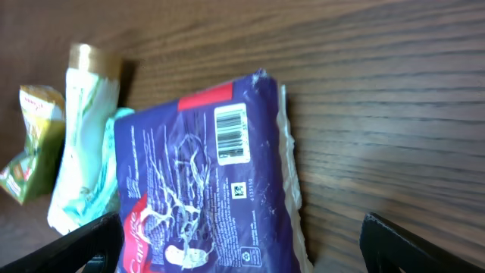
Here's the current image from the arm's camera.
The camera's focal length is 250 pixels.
Query: I wonder which is closer to the gripper fingertips, the purple pack or the green packet located at (29, 174).
a) the purple pack
b) the green packet
Result: a
